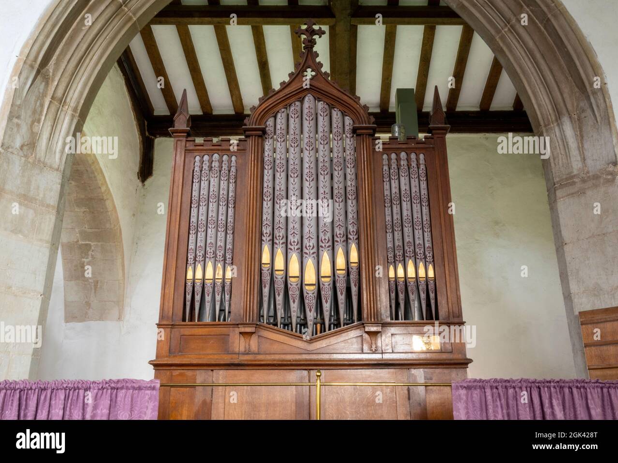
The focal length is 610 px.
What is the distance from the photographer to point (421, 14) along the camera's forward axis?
732 centimetres

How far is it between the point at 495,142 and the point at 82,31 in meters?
6.22

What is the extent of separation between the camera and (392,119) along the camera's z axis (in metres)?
8.95

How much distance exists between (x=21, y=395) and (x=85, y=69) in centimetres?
258

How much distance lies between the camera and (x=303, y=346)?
489 centimetres

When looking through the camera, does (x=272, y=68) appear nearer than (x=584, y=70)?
No

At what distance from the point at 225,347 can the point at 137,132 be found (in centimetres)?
499

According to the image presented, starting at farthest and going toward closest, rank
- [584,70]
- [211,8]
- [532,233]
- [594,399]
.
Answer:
[532,233]
[211,8]
[584,70]
[594,399]

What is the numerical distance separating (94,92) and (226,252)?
5.69ft

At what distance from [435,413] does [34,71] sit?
13.1 ft

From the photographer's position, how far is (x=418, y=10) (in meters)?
7.33

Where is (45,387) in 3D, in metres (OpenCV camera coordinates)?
(-1.71, 1.01, 3.97)

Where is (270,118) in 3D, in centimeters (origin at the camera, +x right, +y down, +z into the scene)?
(-37, -108, 589)

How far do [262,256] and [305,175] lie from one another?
88 cm

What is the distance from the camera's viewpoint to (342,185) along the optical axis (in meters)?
5.55

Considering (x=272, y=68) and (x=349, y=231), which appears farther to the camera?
(x=272, y=68)

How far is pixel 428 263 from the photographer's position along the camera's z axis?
5.25 meters

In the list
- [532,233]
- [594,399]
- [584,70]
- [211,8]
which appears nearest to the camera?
[594,399]

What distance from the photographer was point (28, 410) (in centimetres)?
390

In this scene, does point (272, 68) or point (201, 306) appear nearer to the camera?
point (201, 306)

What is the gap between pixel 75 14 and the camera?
15.8ft

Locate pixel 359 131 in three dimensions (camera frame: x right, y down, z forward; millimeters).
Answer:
(472, -941, 5740)

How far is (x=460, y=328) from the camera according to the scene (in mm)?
4977
